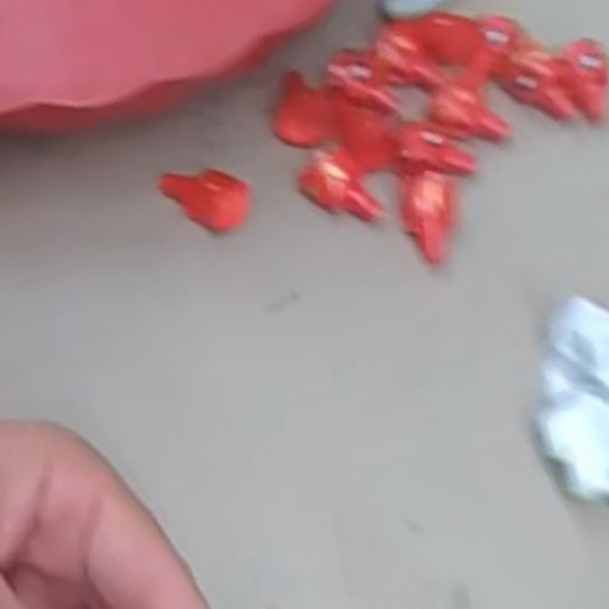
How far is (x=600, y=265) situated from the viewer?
1.063ft

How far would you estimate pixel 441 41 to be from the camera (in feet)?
1.14

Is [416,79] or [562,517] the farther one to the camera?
[416,79]

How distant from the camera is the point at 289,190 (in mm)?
322

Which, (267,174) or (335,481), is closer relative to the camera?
(335,481)

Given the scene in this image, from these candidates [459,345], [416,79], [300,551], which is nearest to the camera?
[300,551]

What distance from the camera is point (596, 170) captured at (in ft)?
1.11

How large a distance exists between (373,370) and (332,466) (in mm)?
31

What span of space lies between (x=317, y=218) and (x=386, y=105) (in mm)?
45

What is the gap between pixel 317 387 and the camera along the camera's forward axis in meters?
0.30

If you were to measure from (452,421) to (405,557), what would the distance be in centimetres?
4.0

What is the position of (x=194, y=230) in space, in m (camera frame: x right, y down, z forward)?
(-0.033, -0.022, 0.313)

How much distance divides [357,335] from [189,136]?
8.3cm

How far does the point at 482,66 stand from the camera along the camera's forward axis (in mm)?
345

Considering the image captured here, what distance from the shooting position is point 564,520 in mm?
288

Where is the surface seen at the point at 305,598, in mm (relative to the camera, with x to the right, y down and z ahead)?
(0, 73, 274)

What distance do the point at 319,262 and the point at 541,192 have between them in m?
0.07

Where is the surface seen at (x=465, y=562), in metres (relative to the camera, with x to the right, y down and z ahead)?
(0.041, 0.066, 0.283)

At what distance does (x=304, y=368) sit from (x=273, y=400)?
0.044 feet

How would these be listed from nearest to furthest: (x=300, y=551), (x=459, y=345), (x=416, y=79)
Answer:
(x=300, y=551)
(x=459, y=345)
(x=416, y=79)

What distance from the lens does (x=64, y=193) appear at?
31.9cm

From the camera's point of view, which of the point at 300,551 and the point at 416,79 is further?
the point at 416,79

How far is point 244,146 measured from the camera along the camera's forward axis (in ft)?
1.07
